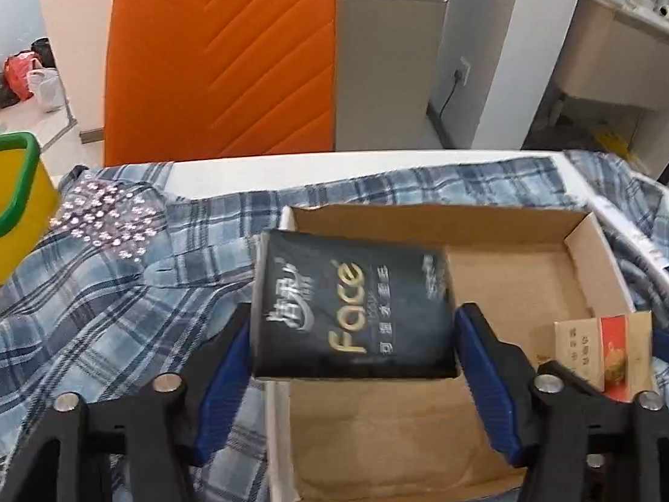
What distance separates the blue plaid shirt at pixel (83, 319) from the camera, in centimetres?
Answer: 18.0 centimetres
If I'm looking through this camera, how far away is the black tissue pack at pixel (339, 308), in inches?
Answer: 4.1 inches
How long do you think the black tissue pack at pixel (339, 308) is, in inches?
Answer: 2.3 inches
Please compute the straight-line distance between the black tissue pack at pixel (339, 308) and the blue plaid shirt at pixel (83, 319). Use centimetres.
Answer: 18.7 centimetres
